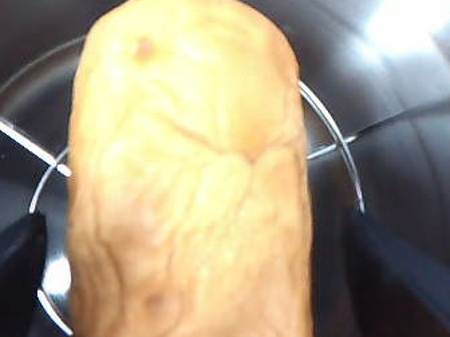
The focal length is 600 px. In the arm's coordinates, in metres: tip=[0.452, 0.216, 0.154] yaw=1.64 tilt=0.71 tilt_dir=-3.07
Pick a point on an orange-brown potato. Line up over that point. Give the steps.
Orange-brown potato: pixel (190, 195)
Going straight down, the gripper lands at: (197, 229)
Error right in the picture: about -0.002 m
Error up in the picture: about 0.003 m
Picture right, in the arm's axes = (cos(yaw), sin(yaw)) = (cos(1.64), sin(1.64)) = (-0.069, 0.998)
Picture up, in the arm's axes = (-sin(yaw), cos(yaw)) = (-0.998, -0.069)
Move = error right * picture right + error up * picture up = -0.002 * (-0.069, 0.998) + 0.003 * (-0.998, -0.069) = (-0.003, -0.002) m
New position = tip + move = (0.452, 0.216) + (-0.003, -0.002) = (0.449, 0.214) m
Length of the move = sqrt((-0.003)^2 + (-0.002)^2) = 0.004 m
Already lined up (within 0.02 m)? 0.004 < 0.02, so yes
